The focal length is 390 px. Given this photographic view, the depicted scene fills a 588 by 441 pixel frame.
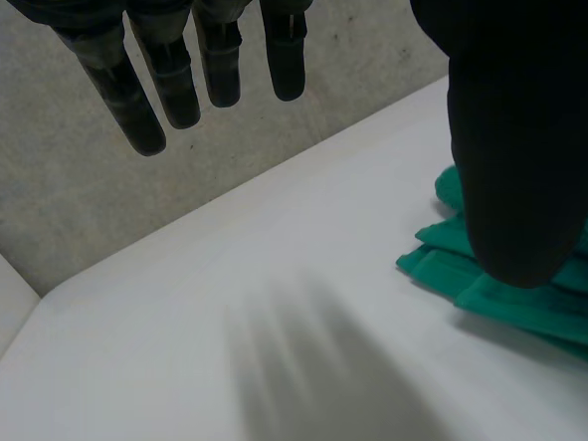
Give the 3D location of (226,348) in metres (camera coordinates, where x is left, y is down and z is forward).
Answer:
(0.052, 0.099, 0.298)

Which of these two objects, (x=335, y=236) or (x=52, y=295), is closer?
(x=335, y=236)

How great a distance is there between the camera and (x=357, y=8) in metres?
0.678

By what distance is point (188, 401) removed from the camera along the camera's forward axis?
10.44 inches

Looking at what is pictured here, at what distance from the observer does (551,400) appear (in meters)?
0.165

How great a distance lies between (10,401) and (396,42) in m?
0.765

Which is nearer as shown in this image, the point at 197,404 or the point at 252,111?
the point at 197,404

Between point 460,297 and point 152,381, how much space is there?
0.237 m

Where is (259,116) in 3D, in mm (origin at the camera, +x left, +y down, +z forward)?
(61, -182, 689)

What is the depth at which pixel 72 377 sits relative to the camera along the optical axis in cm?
36.8

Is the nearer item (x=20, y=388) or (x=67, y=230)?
(x=20, y=388)

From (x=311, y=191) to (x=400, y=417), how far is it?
350 mm

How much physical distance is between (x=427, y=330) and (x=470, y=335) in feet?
0.081

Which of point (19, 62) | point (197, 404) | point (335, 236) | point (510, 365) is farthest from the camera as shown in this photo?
point (19, 62)

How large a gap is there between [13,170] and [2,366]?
30.6cm

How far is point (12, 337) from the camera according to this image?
542 mm

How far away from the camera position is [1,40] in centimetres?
56.1

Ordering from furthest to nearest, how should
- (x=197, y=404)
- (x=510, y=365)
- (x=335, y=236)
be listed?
(x=335, y=236), (x=197, y=404), (x=510, y=365)

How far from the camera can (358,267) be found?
0.316 metres

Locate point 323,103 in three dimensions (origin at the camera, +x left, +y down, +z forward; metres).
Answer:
(-0.054, -0.213, 0.712)

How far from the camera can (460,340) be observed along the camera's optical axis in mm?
212

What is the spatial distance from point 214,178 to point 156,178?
9.8 centimetres

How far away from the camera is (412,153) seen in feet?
1.564
